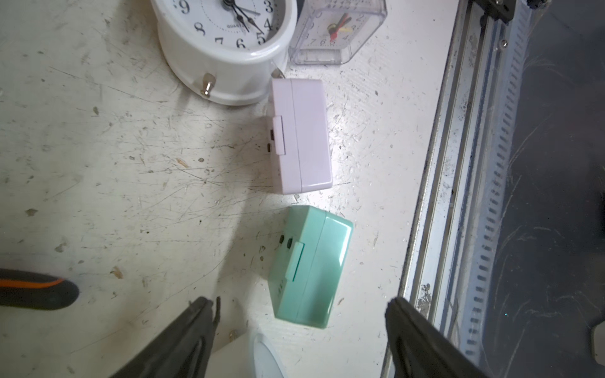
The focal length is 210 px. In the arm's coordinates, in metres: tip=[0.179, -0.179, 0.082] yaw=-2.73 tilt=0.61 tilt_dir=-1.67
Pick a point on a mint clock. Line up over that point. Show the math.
Mint clock: at (311, 262)
Going straight down, the gripper lands at: (289, 290)
Offset right in the image ≈ 0.011 m
Offset up in the image ≈ 0.014 m
Image right, in the arm's axes = (cos(yaw), sin(yaw)) = (cos(-2.73), sin(-2.73)) = (-0.916, -0.400)
Image up, in the arm's axes = (-sin(yaw), cos(yaw)) = (0.400, -0.916)
Move = offset right × image right + offset up × image up = 0.011 × (-0.916, -0.400) + 0.014 × (0.400, -0.916) = (-0.004, -0.017) m
New position = tip + move = (0.179, -0.179) + (-0.004, -0.017) = (0.175, -0.196) m
Length of the move = √((-0.004)² + (-0.017)²) = 0.017 m
Lined up already (within 0.02 m)? 0.017 < 0.02, so yes
